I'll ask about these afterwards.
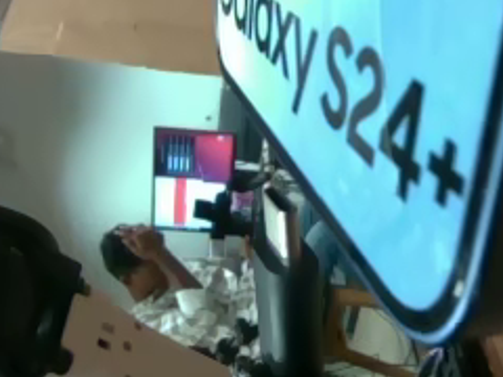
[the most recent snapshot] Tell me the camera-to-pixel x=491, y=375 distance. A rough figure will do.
~52 centimeters
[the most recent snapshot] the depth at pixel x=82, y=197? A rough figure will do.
~374 centimeters
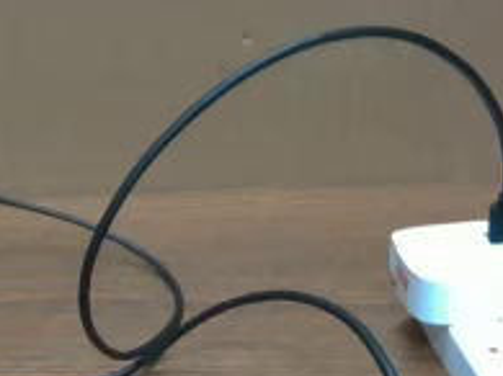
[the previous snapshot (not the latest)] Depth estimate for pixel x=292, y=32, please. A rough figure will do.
~7 centimeters
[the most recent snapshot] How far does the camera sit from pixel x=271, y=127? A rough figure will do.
~61 centimeters
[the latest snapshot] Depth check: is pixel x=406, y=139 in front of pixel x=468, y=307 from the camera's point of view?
no
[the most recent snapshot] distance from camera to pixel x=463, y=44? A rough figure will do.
~60 centimeters
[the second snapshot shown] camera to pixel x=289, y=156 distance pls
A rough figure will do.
~62 centimeters
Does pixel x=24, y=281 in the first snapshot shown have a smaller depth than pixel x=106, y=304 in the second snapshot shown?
yes
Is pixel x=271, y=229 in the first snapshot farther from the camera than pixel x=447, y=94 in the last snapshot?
no
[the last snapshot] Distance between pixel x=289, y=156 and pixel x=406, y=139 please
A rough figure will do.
~8 centimeters
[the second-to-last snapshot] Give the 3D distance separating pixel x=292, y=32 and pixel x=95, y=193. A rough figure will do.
~375 centimeters
